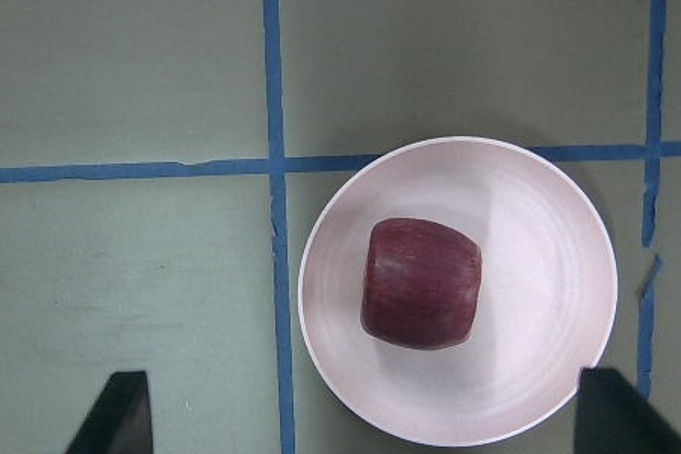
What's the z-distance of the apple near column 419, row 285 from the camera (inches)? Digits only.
15.1
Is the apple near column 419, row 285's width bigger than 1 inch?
yes
